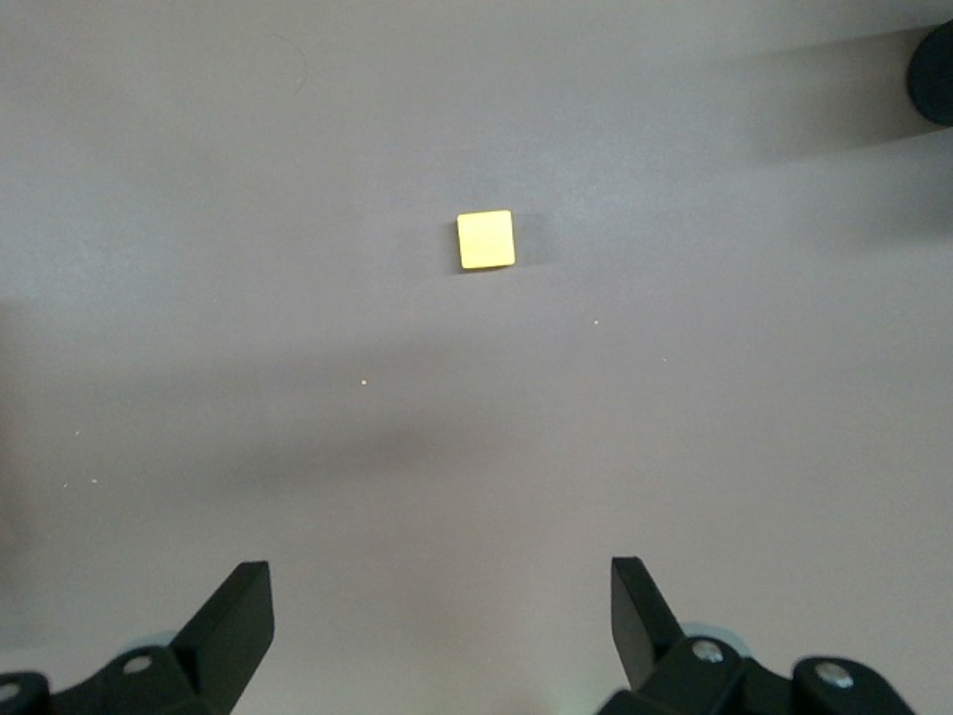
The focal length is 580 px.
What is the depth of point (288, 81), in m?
0.547
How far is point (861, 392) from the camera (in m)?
0.594
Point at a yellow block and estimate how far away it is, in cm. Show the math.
Pixel: (487, 230)
Opposite edges: (483, 211), (488, 266)
Size in the image = sqrt((488 - 483)^2 + (266 - 211)^2) = 55 px
True size: about 4.9 cm
Distance from the camera = focal length * true size / size in the image = 580 * 4.9 / 55 = 51.7 cm
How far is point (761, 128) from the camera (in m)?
0.552
